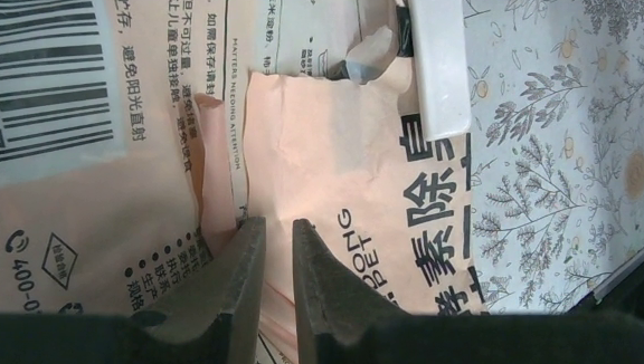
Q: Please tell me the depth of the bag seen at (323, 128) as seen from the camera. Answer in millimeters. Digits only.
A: 160
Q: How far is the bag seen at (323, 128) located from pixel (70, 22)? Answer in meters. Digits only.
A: 0.087
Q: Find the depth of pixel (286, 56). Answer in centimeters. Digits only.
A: 14.9
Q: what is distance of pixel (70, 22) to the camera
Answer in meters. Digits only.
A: 0.091
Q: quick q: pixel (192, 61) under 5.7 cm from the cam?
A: No
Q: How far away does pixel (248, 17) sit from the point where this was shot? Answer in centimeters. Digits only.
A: 13.2
